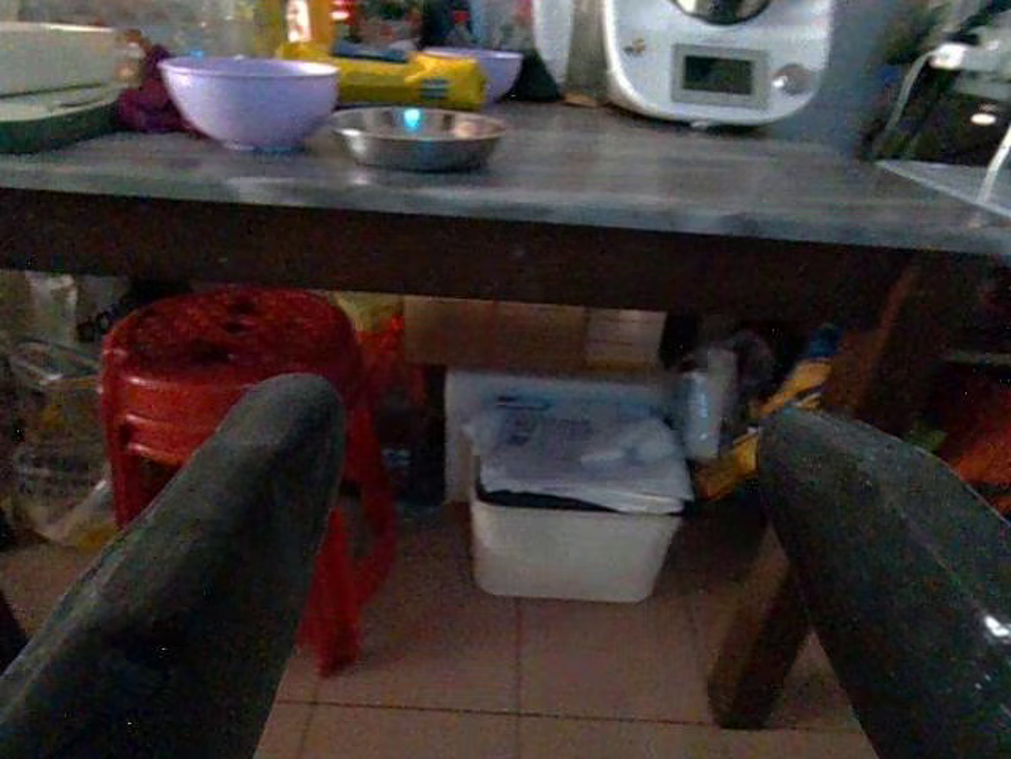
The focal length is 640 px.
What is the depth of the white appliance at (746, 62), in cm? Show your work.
Real size ≈ 27.8 cm
Edge pixels: (608, 62), (826, 62)
Size in pixels = 826 - 608 = 218 px
Distance = focal length * real size / size in pixels = 640 * 27.8 / 218 = 81.6 cm
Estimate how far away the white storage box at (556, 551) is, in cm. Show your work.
Real size ≈ 29.4 cm
Edge pixels: (473, 542), (662, 564)
Size in pixels = sqrt((662 - 473)^2 + (564 - 542)^2) = 190 px
Distance = focal length * real size / size in pixels = 640 * 29.4 / 190 = 99.0 cm
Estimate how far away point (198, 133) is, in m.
0.594
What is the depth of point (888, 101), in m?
1.033
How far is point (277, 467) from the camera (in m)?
0.074
